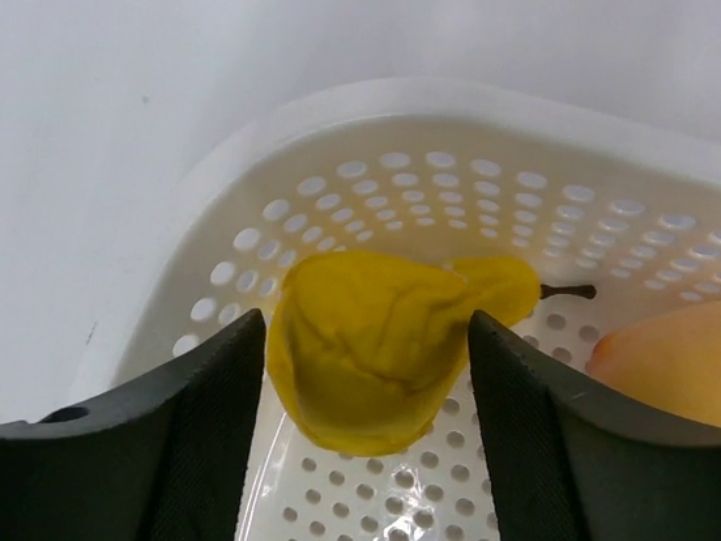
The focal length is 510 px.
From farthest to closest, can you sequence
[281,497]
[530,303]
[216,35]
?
[216,35]
[281,497]
[530,303]

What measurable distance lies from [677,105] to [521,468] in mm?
161

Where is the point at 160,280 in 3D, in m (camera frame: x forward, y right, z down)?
(0.129, -0.050, 0.003)

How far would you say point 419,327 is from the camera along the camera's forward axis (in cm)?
14.5

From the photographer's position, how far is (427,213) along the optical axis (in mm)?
161

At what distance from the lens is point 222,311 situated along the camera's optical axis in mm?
149

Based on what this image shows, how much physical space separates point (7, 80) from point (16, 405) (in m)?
0.153

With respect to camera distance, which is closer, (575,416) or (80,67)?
(575,416)

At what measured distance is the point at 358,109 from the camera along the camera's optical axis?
12.1cm

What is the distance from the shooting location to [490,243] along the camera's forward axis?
170 millimetres

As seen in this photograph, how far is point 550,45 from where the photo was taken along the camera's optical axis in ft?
0.632

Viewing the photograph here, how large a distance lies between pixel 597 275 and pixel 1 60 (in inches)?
11.10

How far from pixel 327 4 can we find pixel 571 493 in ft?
0.687

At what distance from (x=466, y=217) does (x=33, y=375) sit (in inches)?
8.05

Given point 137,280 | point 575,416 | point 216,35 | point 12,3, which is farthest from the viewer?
point 12,3

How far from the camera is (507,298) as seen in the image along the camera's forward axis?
6.36 inches

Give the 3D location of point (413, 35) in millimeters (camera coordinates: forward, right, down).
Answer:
(205, 21, -93)

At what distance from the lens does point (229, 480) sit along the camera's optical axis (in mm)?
95

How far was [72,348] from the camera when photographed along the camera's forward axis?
0.226 metres

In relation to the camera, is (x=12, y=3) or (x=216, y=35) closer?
(x=216, y=35)

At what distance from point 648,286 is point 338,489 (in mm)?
132

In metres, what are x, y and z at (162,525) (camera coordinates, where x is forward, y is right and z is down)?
(0.066, -0.026, 0.034)

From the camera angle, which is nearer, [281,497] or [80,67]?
[281,497]
